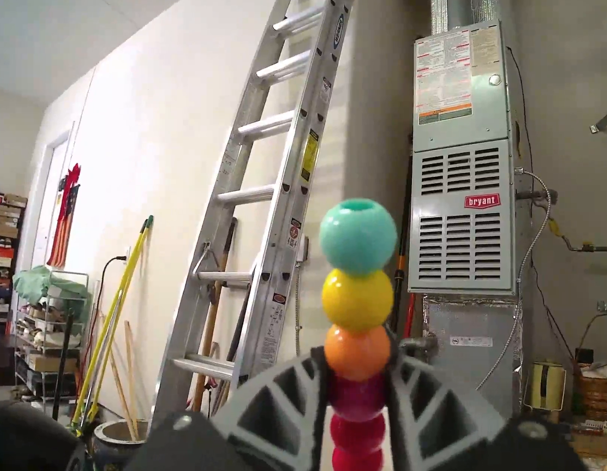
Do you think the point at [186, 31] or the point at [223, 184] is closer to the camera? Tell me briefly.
The point at [223, 184], by the look of it.
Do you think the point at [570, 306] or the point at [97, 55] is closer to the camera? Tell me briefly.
The point at [570, 306], by the look of it.
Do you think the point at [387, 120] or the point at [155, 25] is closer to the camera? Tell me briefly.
The point at [387, 120], by the look of it.
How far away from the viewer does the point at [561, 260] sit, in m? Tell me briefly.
Approximately 1.52 m.
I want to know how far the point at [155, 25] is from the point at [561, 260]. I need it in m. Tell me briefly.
I'd say 3.33 m.
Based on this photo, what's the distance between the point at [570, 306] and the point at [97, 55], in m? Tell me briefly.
Best guess: 4.34 m.
